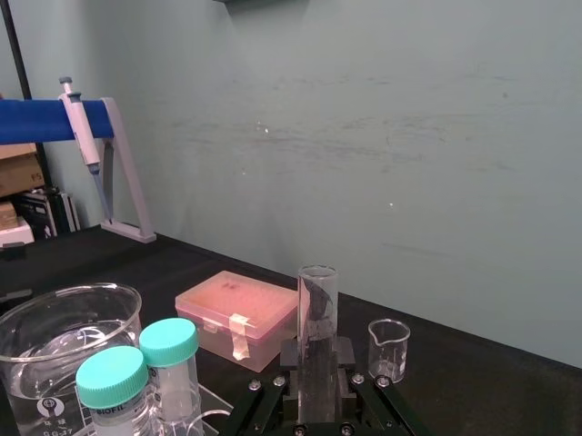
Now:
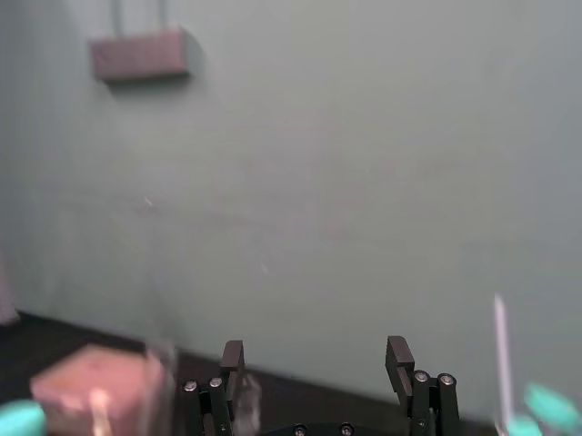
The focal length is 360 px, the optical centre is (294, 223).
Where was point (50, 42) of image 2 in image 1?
out of view
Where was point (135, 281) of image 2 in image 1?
[253, 210]
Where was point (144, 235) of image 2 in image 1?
[262, 165]
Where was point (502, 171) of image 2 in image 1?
out of view
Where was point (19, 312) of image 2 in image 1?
[156, 233]
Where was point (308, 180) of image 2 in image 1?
[453, 95]
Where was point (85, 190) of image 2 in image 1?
[207, 119]
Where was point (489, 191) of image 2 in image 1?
out of view
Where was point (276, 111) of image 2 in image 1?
[417, 9]
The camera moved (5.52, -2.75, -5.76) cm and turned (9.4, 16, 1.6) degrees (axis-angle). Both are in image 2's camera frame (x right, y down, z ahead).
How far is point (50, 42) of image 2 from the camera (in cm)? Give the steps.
In image 1: out of view, so can't triangulate
Depth by eye ≈ 92.2 cm
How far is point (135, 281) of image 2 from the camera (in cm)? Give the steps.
In image 1: (253, 210)
Lens distortion: small
Corrected for the turn = (253, 210) rotated by (-9.4, -16, -1.6) degrees = (144, 274)
Disparity in x = 144 − 135 = 9 px, too small to triangulate
Depth by eye ≈ 96.0 cm
